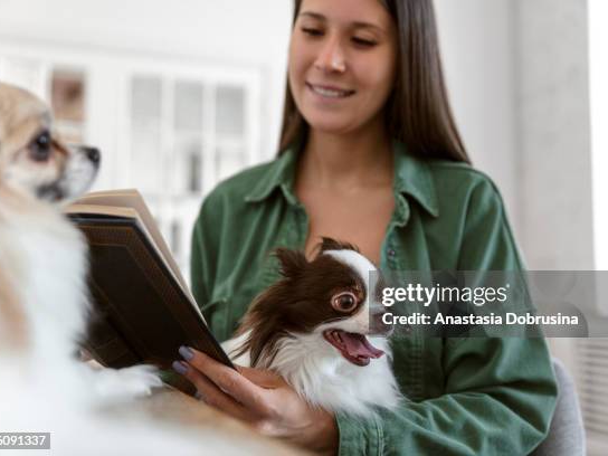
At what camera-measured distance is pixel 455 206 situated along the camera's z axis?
32.9 inches

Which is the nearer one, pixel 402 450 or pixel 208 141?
pixel 402 450

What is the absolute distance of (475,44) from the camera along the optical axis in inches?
129

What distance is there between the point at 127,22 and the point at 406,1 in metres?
2.39

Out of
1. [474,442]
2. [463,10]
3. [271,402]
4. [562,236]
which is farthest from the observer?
[463,10]

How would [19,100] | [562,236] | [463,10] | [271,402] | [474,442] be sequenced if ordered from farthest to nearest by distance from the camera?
[463,10] > [562,236] > [474,442] > [271,402] > [19,100]

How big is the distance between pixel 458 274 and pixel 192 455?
404 millimetres

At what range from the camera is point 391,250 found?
0.78 m

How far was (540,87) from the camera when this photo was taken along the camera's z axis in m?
3.02

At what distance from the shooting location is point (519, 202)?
3151 millimetres

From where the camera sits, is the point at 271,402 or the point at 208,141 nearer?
the point at 271,402

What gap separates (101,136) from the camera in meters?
2.70

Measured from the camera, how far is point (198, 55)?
3061mm

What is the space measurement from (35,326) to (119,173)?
2.44 meters

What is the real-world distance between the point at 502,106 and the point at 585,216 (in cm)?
84

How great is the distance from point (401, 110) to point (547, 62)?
2355 millimetres

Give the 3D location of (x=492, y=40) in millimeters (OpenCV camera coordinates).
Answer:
(898, -892, 3263)

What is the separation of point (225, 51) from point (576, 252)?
1.73 metres

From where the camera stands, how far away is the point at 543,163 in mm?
2962

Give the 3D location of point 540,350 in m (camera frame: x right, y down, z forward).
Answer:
(0.26, 0.14, 0.76)

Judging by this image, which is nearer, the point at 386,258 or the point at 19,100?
the point at 19,100

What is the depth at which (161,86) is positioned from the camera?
10.1ft

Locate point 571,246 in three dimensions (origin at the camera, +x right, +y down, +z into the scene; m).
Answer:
(1.04, 0.07, 2.65)
